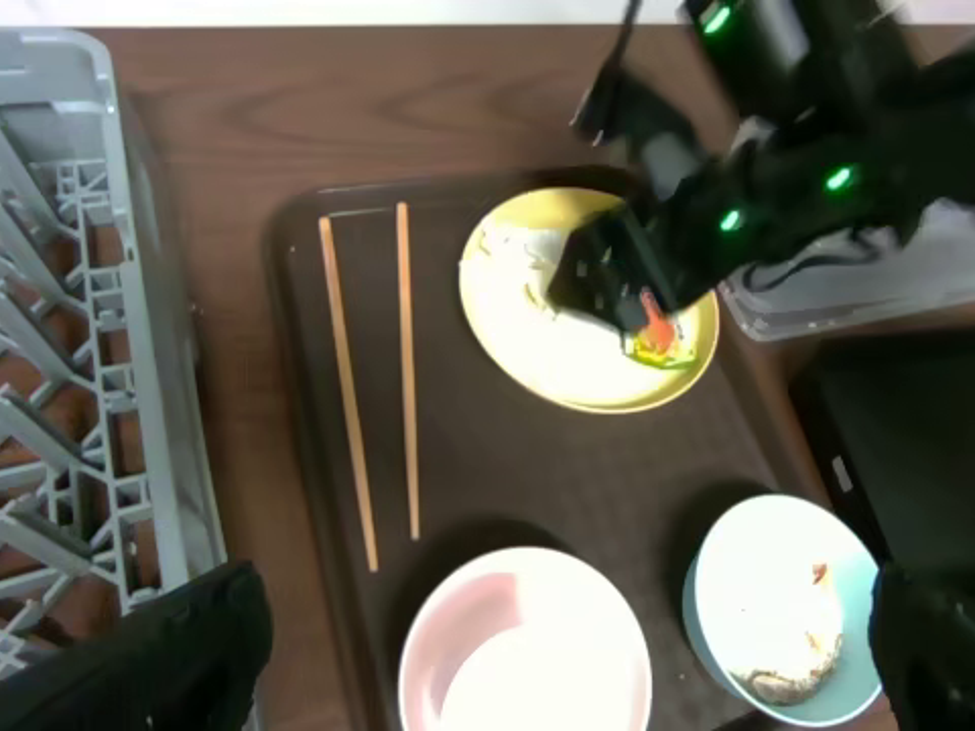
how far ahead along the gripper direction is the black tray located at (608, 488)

roughly 26.5 cm

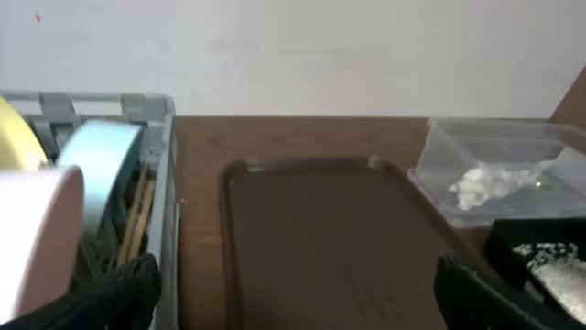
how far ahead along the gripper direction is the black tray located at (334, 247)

roughly 21.0 cm

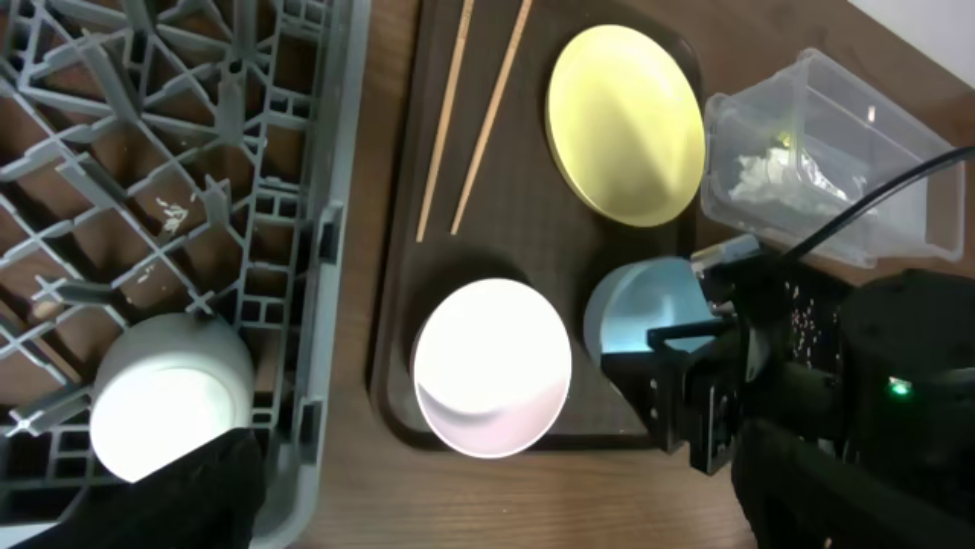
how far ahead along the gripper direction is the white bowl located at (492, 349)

roughly 24.4 cm

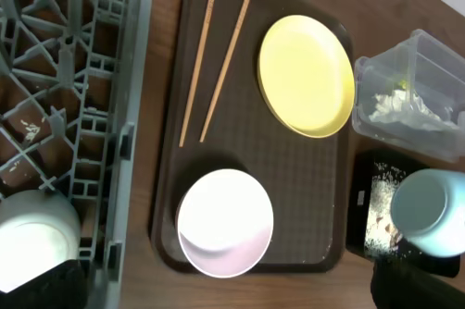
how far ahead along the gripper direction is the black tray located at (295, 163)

roughly 33.0 cm

